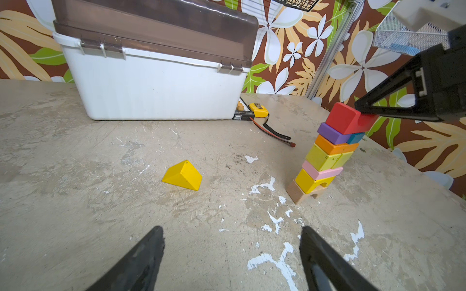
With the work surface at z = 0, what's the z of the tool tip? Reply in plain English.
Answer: I'd estimate 12.0 centimetres.
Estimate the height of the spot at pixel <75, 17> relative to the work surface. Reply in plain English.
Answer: It's 15.9 centimetres up.
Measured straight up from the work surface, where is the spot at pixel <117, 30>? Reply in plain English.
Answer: It's 15.5 centimetres up.
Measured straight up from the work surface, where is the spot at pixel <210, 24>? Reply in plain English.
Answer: Its height is 19.1 centimetres.
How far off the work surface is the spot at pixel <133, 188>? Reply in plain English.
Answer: Its height is 0.0 centimetres.
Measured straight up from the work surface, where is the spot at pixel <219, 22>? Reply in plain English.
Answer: It's 19.7 centimetres up.
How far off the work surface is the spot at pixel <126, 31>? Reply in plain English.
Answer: Its height is 15.5 centimetres.
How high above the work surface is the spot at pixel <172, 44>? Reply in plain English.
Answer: It's 15.0 centimetres up.
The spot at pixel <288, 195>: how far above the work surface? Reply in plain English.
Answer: It's 0.0 centimetres up.
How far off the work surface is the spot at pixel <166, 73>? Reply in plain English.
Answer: Its height is 10.5 centimetres.
